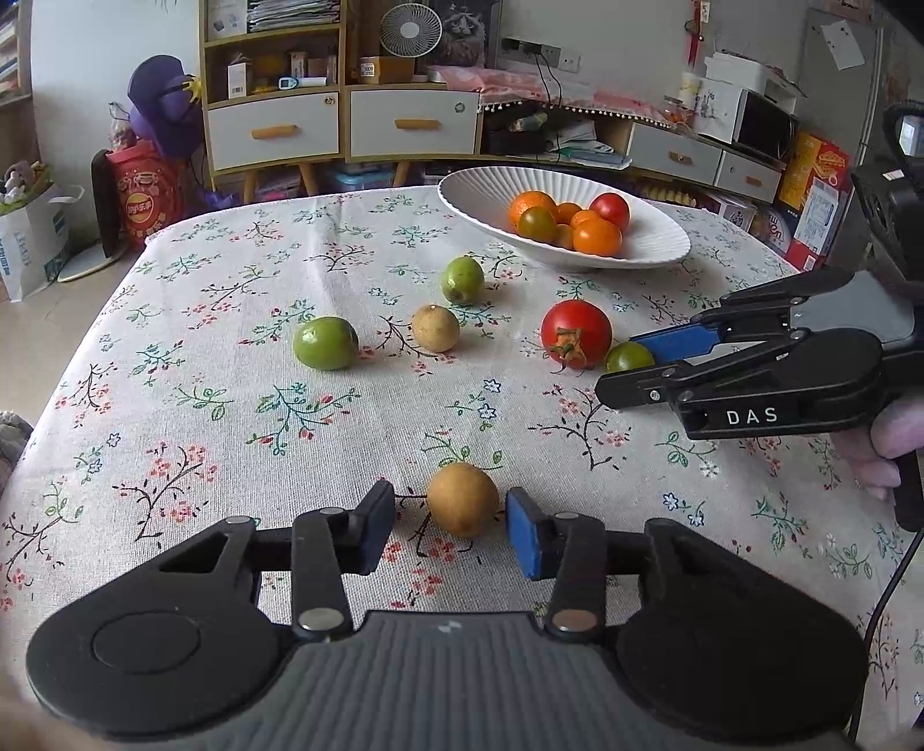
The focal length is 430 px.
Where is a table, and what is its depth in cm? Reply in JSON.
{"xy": [174, 405], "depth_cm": 18.8}
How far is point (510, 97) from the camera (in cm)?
100.1
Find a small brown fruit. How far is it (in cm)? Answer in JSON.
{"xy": [462, 500], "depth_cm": 14.4}
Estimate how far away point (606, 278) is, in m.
0.307
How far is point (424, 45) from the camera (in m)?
0.931
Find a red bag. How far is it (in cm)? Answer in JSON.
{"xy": [139, 197], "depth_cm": 91.0}
